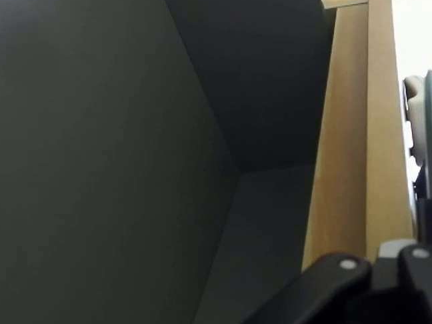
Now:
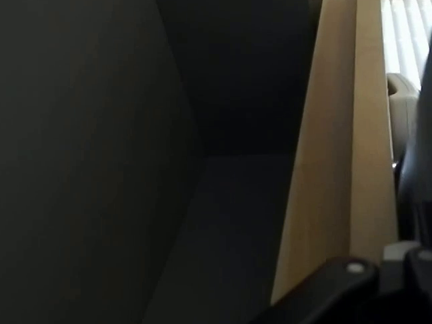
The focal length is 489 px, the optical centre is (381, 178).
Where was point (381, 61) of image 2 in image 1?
[393, 68]
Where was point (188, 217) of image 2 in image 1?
[225, 234]
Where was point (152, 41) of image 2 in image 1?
[175, 67]
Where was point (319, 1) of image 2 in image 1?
[333, 10]
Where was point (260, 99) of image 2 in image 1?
[284, 112]
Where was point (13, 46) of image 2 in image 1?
[41, 88]
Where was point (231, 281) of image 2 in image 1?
[269, 294]
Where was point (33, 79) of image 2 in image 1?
[62, 117]
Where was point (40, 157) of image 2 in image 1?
[75, 191]
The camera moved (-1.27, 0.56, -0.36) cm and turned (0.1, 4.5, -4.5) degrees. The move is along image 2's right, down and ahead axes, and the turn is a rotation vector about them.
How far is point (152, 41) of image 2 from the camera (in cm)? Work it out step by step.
Match in image 1: (175, 67)
Lens distortion: small
Corrected for the turn = (175, 67) rotated by (-0.1, -4.5, 4.5) degrees = (138, 46)
Disparity in x = 138 - 152 = -14 px
Pixels from centre = 138 - 381 = -243 px
Depth = (focal length * move right - pixels from centre * move ahead) / disparity = (489 * (-1.27) - (-243) * (-0.36)) / (-14) = (-621.03 - 87.48) / (-14) = -708.51 / (-14) = 50.6 cm
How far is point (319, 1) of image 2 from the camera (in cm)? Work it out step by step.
Match in image 1: (333, 10)
Lens distortion: small
Corrected for the turn = (333, 10) rotated by (-0.1, -4.5, 4.5) degrees = (307, 5)
Disparity in x = 307 - 319 = -12 px
Pixels from centre = 307 - 381 = -74 px
Depth = (focal length * move right - pixels from centre * move ahead) / disparity = (489 * (-1.27) - (-74) * (-0.36)) / (-12) = (-621.03 - 26.64) / (-12) = -647.67 / (-12) = 54.0 cm
